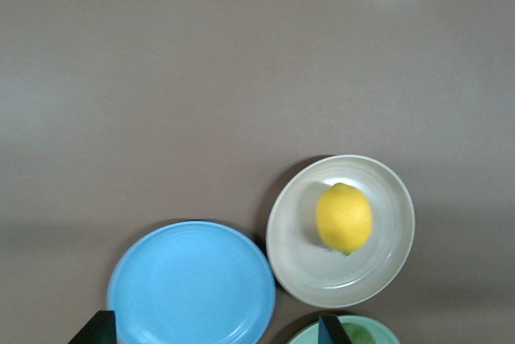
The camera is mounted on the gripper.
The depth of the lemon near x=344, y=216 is 39.2 centimetres.
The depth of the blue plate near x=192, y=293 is 42.1 centimetres.
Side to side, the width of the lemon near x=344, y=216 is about 6.6 centimetres.
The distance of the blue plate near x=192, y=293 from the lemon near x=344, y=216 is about 20.3 centimetres.
